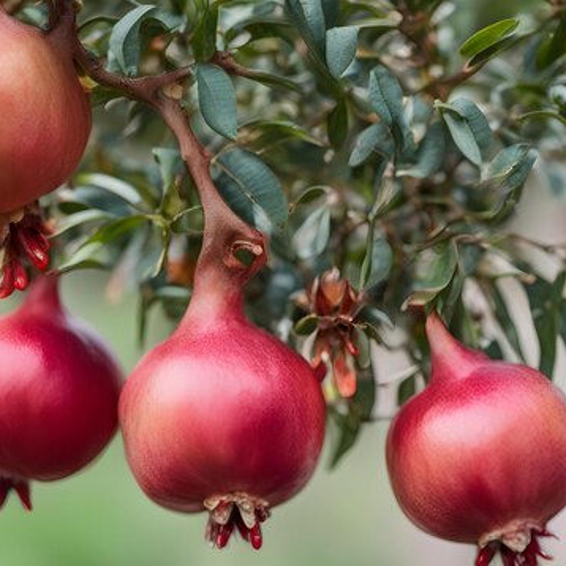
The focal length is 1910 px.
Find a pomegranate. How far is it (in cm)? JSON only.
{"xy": [222, 415], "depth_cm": 69.4}
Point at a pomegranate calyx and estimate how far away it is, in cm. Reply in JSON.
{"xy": [19, 249], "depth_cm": 74.0}
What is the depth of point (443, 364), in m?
0.751
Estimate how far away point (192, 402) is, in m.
0.696
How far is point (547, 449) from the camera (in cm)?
70.9
